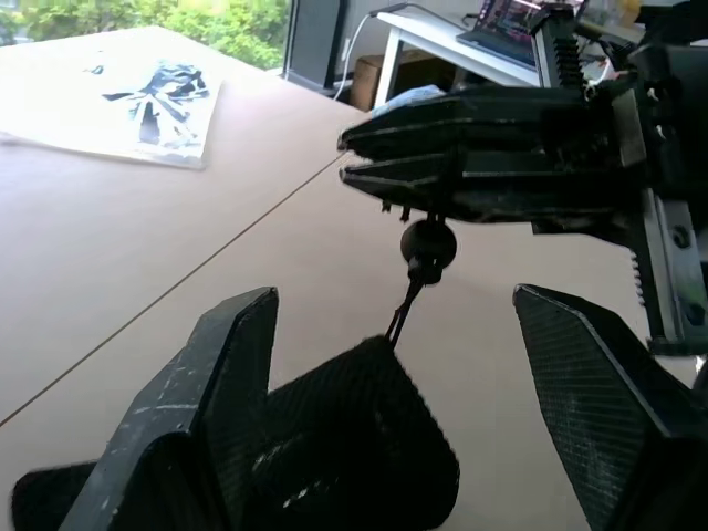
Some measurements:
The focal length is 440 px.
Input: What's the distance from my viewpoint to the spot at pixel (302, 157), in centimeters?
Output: Maybe 46.1 centimeters.
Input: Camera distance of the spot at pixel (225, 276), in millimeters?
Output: It's roughly 309 millimeters from the lens.
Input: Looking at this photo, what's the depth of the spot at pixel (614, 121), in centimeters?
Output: It's roughly 12.4 centimeters from the lens.
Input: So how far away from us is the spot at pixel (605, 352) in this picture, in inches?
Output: I'd estimate 2.7 inches.
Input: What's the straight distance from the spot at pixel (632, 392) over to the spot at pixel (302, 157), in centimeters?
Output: Approximately 43.1 centimeters.
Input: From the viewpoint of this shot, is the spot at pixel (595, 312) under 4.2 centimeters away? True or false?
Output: false
